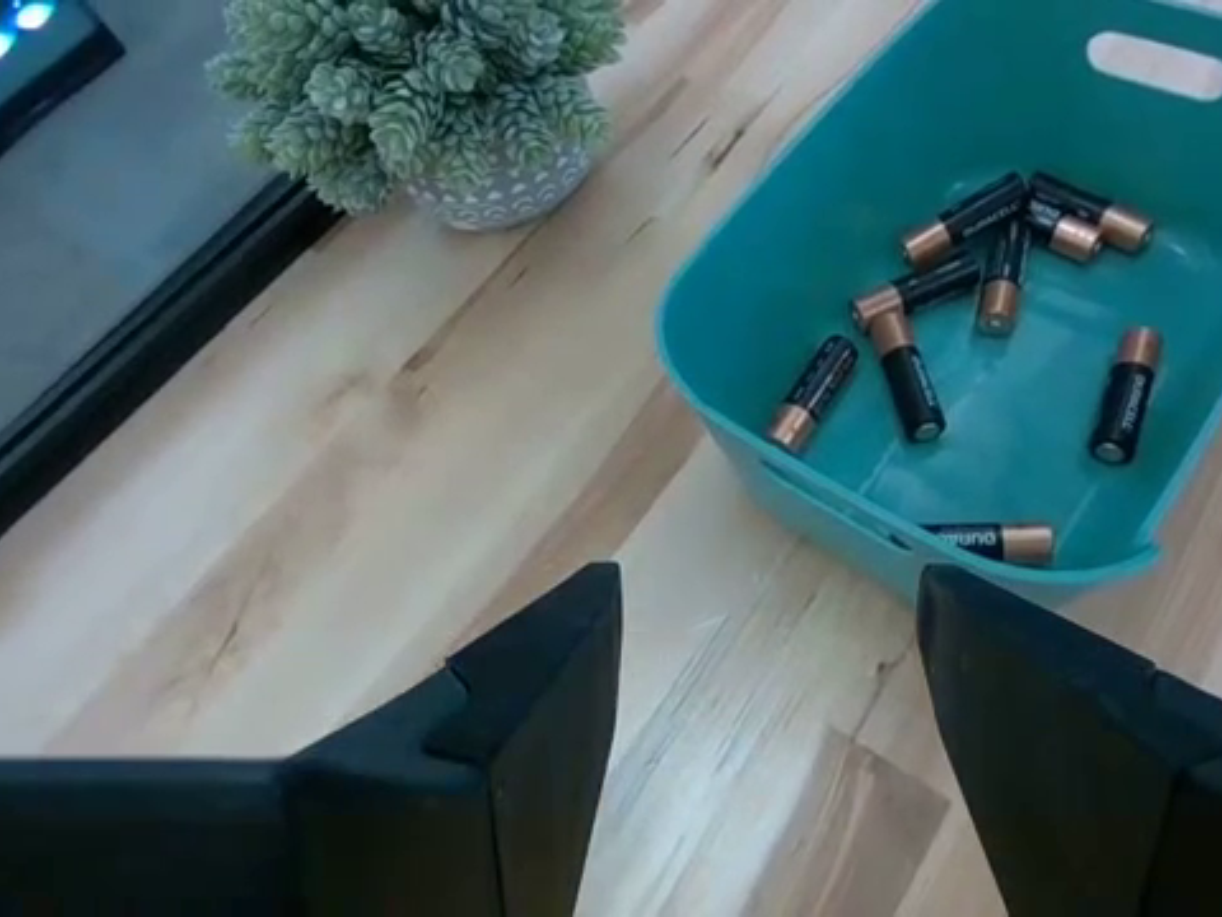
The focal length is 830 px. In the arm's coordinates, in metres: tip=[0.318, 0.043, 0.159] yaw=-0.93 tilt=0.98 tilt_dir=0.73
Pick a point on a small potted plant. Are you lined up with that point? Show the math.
Small potted plant: at (421, 98)
Where the gripper would land if lowered straight down: (808, 848)
Gap right in the picture ≈ -0.112 m
Gap up in the picture ≈ 0.217 m
Picture right, in the arm's axes = (cos(yaw), sin(yaw)) = (cos(-0.93), sin(-0.93)) = (0.598, -0.802)
Picture up, in the arm's axes = (-sin(yaw), cos(yaw)) = (0.802, 0.598)
Move = gap right · picture right + gap up · picture up = -0.112 · (0.598, -0.802) + 0.217 · (0.802, 0.598) = (0.107, 0.220) m
New position = tip + move = (0.318, 0.043) + (0.107, 0.220) = (0.425, 0.263) m
Distance to move = √(0.107² + 0.220²) = 0.245 m
Lined up (within 0.02 m)? 0.245 ≥ 0.02, so no
